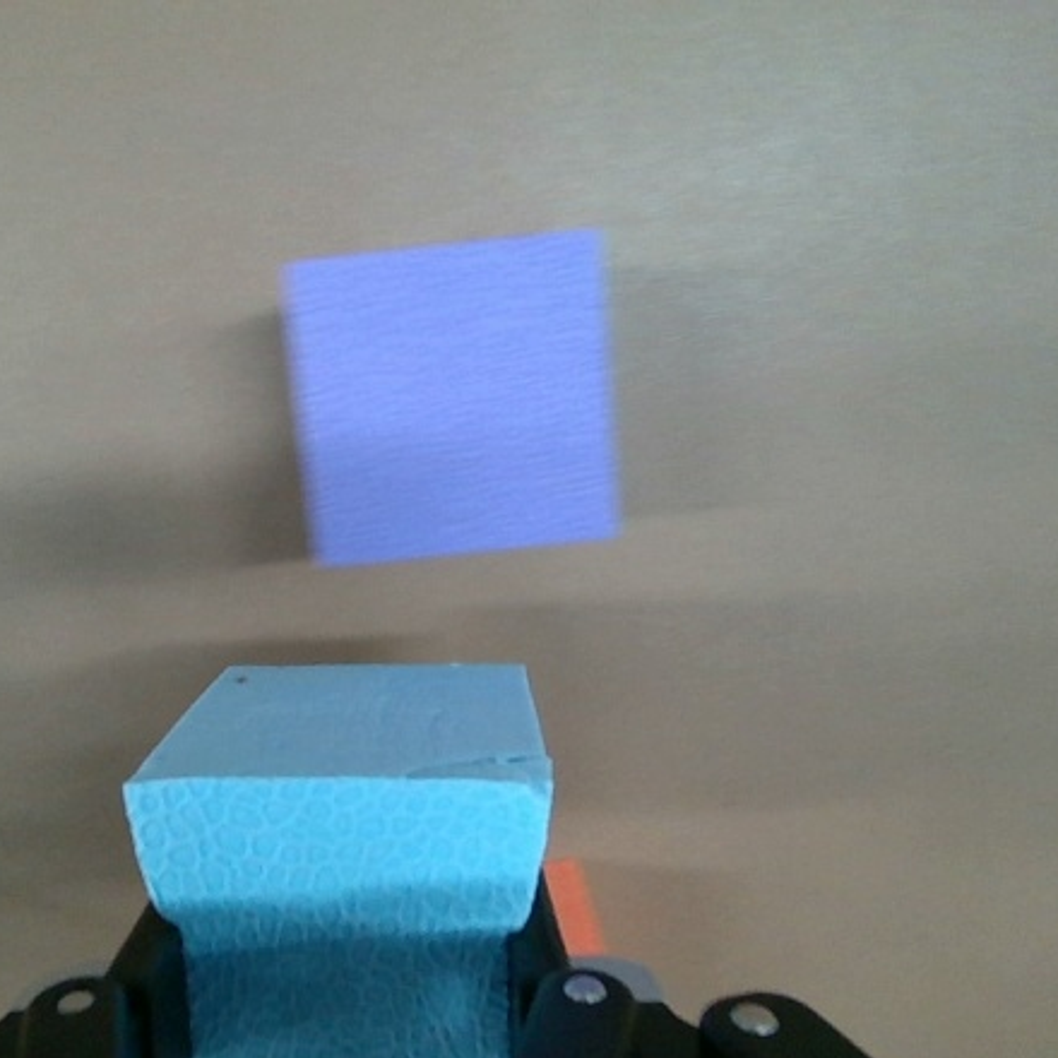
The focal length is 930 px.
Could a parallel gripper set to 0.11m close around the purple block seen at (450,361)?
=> yes
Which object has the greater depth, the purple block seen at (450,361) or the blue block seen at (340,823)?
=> the purple block
